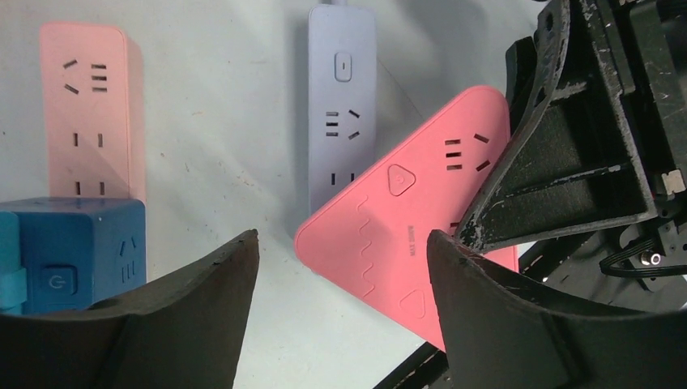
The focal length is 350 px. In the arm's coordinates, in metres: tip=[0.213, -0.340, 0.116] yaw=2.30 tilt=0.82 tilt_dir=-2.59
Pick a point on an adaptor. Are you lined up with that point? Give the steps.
Adaptor: pixel (342, 28)
Where the gripper would land if lowered vertically: (331, 227)
Gap right in the picture ~ 0.014 m
Gap up in the picture ~ 0.119 m
Picture right, in the arm's axes = (cos(yaw), sin(yaw)) = (cos(2.30), sin(2.30)) = (-0.666, 0.746)
Picture up, in the arm's axes = (-sin(yaw), cos(yaw)) = (-0.746, -0.666)
Move = gap right * picture right + gap up * picture up = 0.014 * (-0.666, 0.746) + 0.119 * (-0.746, -0.666) = (-0.098, -0.069) m
New position = tip + move = (0.213, -0.340) + (-0.098, -0.069) = (0.115, -0.409) m
Length of the move = sqrt((-0.098)**2 + (-0.069)**2) = 0.120 m
Lined up (within 0.02 m)? 0.120 >= 0.02, so no
